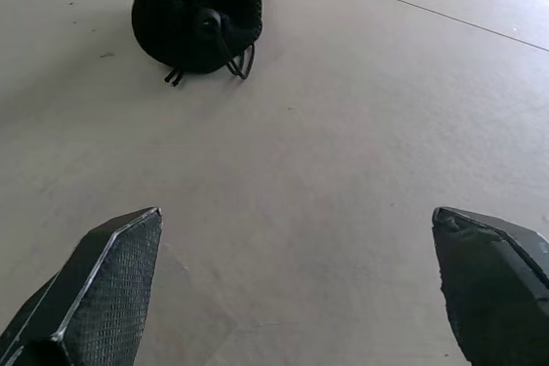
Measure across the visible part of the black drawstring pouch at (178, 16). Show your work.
Physical size: about 7.3 cm
Edges: (132, 16), (261, 16)
Apparent size = 261 - 132 = 129 px
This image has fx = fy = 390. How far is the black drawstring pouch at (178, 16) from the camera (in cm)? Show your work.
Depth = focal length * physical size / apparent size = 390 * 7.3 / 129 = 22.1 cm
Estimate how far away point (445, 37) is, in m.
0.27
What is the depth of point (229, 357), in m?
0.13
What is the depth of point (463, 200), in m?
0.17
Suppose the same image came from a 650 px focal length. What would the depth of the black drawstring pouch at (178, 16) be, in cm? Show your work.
Depth = focal length * physical size / apparent size = 650 * 7.3 / 129 = 36.8 cm
